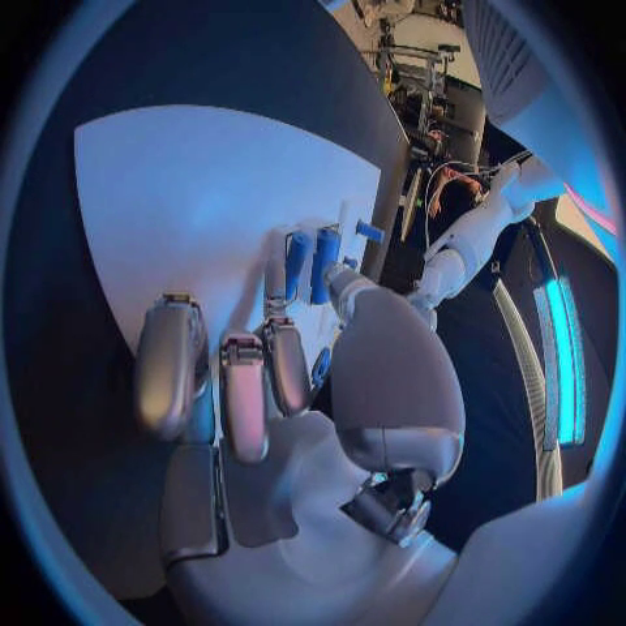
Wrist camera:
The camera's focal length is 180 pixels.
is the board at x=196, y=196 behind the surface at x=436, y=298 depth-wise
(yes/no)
No.
